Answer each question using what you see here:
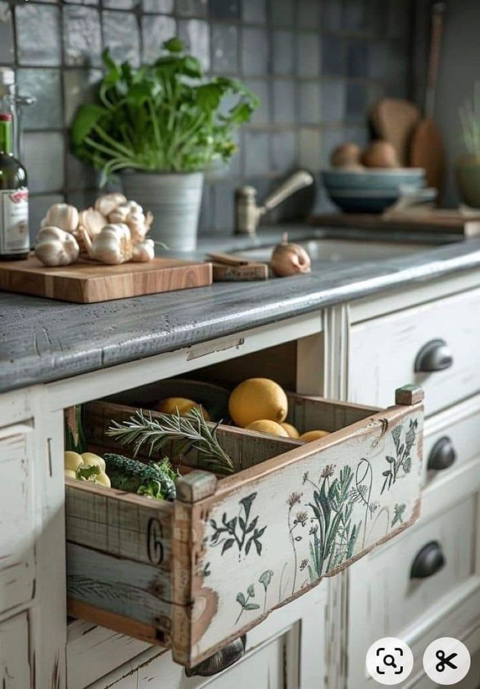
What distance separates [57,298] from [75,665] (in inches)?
19.3

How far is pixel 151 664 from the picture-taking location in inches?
48.3

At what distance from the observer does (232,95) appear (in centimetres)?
232

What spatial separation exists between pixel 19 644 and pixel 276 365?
2.15ft

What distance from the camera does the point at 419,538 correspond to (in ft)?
6.03

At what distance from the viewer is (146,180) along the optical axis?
1886 millimetres

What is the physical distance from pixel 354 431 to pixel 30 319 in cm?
42

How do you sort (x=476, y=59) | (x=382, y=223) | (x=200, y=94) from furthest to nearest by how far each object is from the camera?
1. (x=476, y=59)
2. (x=382, y=223)
3. (x=200, y=94)

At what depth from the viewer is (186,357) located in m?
1.22

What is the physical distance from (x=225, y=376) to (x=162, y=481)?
500 mm

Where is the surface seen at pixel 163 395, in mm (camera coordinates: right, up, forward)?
(-120, -79, 1532)

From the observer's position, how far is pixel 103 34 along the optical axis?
1952 millimetres

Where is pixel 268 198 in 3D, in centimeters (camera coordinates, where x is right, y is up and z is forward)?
(7, 36, 239)

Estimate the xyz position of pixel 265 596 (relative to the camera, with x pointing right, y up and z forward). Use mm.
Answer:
(28, -276, 1070)

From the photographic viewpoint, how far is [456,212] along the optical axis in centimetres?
249

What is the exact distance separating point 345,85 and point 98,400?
1647 mm

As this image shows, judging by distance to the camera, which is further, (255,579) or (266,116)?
(266,116)

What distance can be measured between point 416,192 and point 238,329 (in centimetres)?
143

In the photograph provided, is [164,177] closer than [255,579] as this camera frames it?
No

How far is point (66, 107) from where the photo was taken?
6.24 ft

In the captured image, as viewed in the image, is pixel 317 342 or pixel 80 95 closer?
pixel 317 342

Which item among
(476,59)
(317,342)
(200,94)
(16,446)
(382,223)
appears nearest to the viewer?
(16,446)

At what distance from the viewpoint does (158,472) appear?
3.62ft
